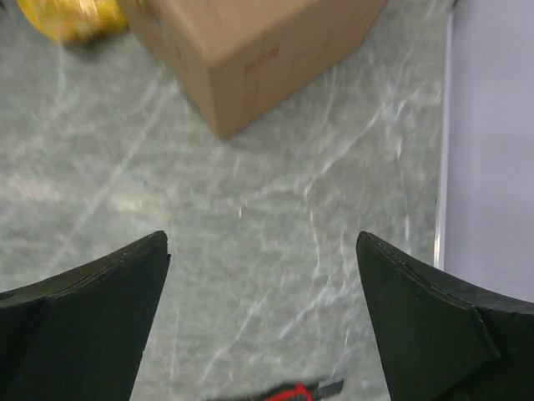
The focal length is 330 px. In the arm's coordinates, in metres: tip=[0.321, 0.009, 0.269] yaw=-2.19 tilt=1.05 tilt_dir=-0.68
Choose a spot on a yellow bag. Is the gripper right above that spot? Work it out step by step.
Yellow bag: pixel (65, 21)
Going straight down, the gripper lands at: (248, 250)
Offset right in the picture ≈ -0.228 m
Offset up in the picture ≈ 0.271 m
Picture right, in the arm's axes = (cos(yaw), sin(yaw)) = (cos(-2.19), sin(-2.19)) = (-0.580, -0.814)
Picture up, in the arm's axes = (-sin(yaw), cos(yaw)) = (0.814, -0.580)
Move = offset right × picture right + offset up × picture up = -0.228 × (-0.580, -0.814) + 0.271 × (0.814, -0.580) = (0.353, 0.028) m
Goal = tip + move = (0.321, 0.009) + (0.353, 0.028) = (0.674, 0.037) m
Length of the move = √(0.353² + 0.028²) = 0.354 m
Lined up (within 0.02 m)? 0.354 ≥ 0.02, so no
